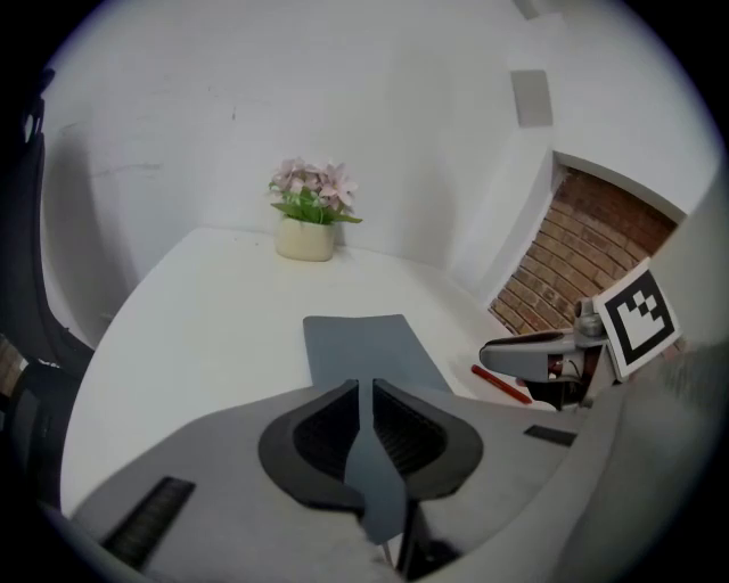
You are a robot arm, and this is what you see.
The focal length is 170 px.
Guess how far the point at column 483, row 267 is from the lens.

0.616m.

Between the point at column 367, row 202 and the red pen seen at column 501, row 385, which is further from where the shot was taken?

The point at column 367, row 202.

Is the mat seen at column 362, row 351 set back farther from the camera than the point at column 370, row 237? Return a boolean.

False

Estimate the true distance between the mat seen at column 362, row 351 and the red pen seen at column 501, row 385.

0.244m.

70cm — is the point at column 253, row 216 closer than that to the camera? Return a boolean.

True

